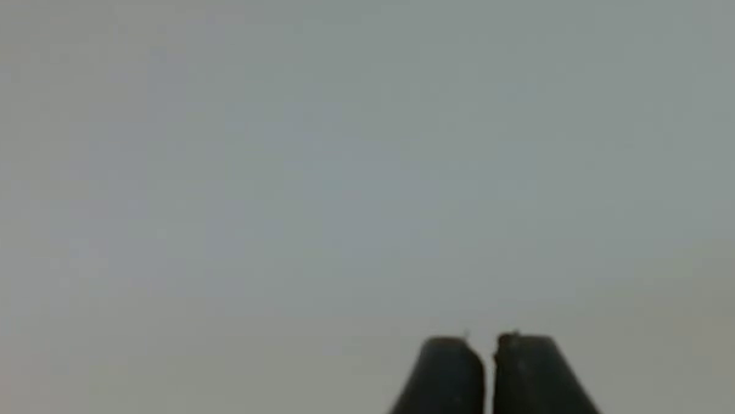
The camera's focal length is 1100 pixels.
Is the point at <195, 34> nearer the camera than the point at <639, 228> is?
No
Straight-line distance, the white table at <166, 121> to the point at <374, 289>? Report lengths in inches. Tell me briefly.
Around 4 inches.
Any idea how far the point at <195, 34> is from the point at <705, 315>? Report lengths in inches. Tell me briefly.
Approximately 9 inches.
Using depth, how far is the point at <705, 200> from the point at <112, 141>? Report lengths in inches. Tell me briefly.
8 inches or so.
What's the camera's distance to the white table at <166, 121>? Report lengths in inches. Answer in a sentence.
The white table at <166, 121> sits about 15 inches away.
